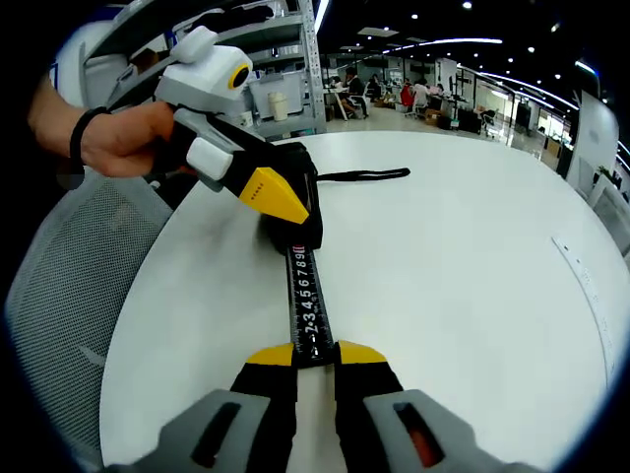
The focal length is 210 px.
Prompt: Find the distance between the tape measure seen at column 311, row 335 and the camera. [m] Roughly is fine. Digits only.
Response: 0.12

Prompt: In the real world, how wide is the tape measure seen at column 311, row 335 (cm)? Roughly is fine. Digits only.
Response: 2

